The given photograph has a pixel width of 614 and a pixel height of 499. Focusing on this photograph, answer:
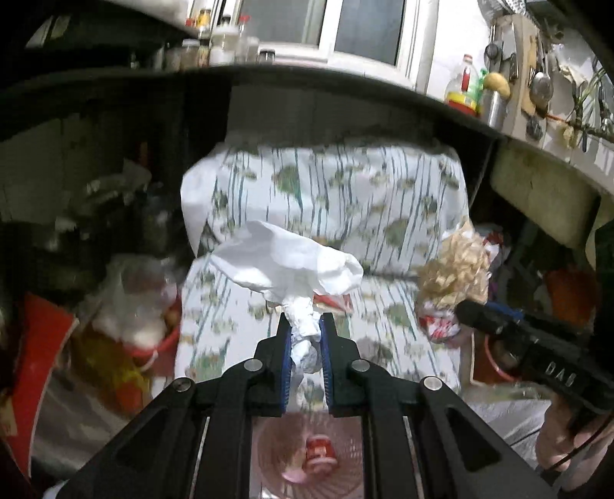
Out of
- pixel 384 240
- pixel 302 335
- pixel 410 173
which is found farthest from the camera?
pixel 384 240

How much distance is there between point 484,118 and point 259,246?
33.20 inches

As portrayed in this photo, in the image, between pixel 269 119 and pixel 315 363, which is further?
pixel 269 119

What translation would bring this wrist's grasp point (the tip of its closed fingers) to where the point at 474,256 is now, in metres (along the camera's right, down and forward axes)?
(0.115, -0.036, 0.002)

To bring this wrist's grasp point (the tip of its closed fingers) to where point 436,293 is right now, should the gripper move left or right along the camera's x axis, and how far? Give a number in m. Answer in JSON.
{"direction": "right", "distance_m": 0.090}

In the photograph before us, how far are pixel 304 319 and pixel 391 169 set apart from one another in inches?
16.99

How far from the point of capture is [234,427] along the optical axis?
0.050 meters

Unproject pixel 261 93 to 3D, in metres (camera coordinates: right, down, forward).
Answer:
(-0.147, -0.538, 0.620)

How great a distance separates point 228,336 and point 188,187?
314mm

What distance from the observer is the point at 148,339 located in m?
0.427

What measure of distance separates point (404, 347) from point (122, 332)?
2.014ft

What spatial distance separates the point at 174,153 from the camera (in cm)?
48.4

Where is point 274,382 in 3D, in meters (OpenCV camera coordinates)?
(-0.012, 0.044, 0.075)

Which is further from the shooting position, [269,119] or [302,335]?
[269,119]

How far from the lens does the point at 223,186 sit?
0.469 m

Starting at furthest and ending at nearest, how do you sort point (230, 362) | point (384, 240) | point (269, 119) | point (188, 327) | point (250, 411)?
point (269, 119) → point (384, 240) → point (188, 327) → point (230, 362) → point (250, 411)

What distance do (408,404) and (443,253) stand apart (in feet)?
0.360

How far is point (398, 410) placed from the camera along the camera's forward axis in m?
0.056

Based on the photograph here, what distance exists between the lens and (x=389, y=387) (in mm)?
67

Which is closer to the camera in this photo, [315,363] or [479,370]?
[315,363]

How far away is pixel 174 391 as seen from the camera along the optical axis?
6.0cm

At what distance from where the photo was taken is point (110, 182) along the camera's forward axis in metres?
0.511

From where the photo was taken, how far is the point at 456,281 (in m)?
0.137

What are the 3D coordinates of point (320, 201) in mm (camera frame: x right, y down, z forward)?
(32, -131, 532)

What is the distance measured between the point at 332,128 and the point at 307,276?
698 mm

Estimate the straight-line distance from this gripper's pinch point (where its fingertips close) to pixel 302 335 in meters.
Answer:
0.029

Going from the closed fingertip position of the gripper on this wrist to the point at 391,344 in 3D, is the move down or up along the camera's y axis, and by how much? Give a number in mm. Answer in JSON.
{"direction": "down", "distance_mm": 139}
